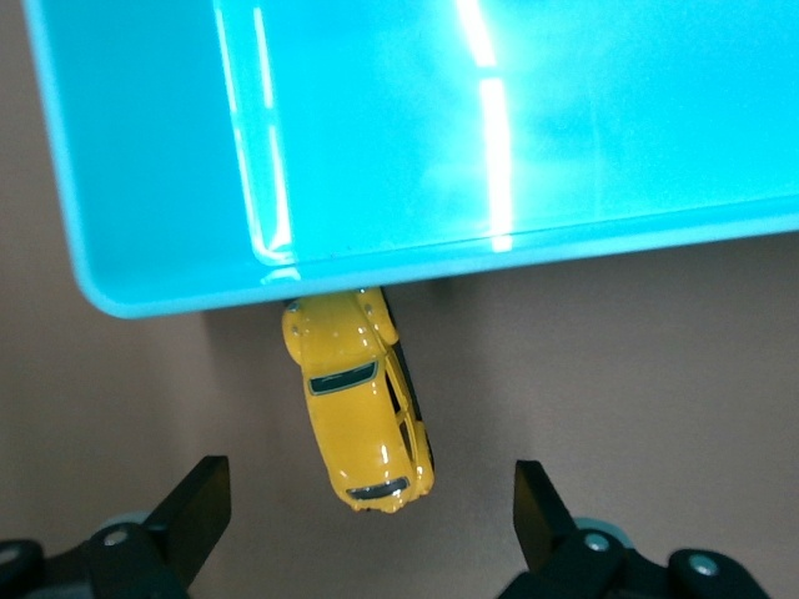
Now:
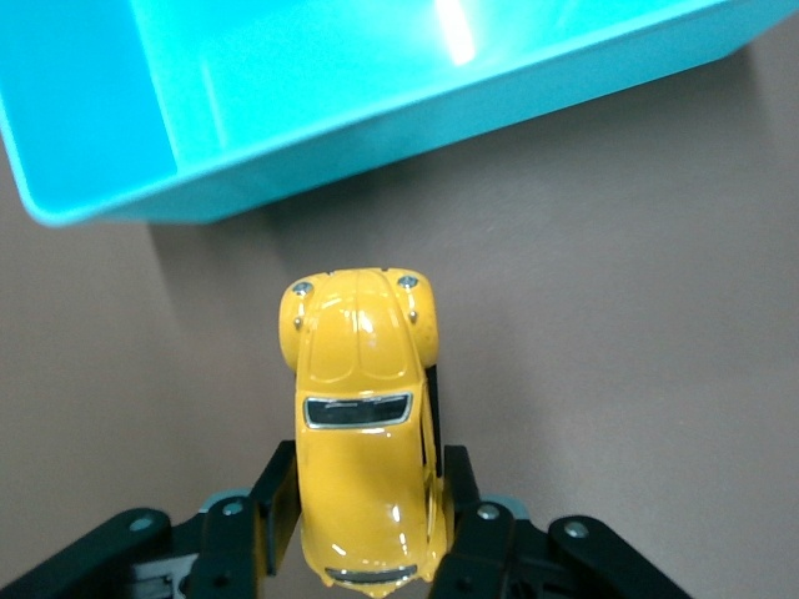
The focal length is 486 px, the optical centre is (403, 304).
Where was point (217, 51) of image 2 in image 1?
[316, 62]
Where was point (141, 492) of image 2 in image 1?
hidden
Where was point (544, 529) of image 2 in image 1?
on the gripper
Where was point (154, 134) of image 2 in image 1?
[225, 155]
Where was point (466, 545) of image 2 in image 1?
on the gripper
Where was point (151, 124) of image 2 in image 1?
[222, 141]
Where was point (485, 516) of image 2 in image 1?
on the gripper
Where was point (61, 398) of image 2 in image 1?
[59, 450]
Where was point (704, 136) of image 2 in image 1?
out of view
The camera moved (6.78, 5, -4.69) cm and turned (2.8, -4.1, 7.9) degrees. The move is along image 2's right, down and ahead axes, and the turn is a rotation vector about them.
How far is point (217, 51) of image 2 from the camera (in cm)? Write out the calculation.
Match in image 1: (316, 62)
Lens distortion: small
Without the rotation = (316, 62) rotated by (-2.8, 4.1, -7.9) degrees = (323, 105)
Parallax in x = 323 − 217 = 106 px
Pixels from centre = 323 − 403 = -80 px
Depth = (focal length × move right − pixels from centre × move ahead) ÷ parallax = (486 × 6.78 − (-80) × (-4.69)) ÷ 106 = (3295.08 − 375.2) ÷ 106 = 2919.88 ÷ 106 = 27.5 cm
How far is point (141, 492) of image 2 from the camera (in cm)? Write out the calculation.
Match in image 1: hidden, so can't triangulate
Depth ≈ 29.5 cm
